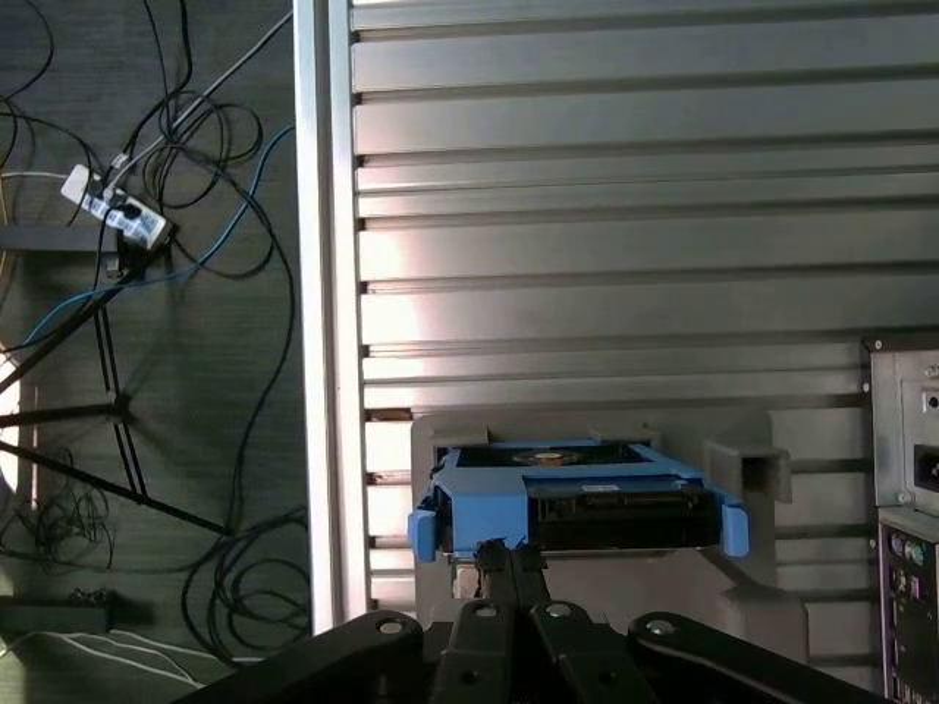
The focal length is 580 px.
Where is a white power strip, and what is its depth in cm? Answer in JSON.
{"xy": [148, 228], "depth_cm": 117.8}
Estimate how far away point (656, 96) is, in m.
0.353
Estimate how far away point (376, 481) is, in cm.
36.3
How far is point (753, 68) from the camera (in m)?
0.351
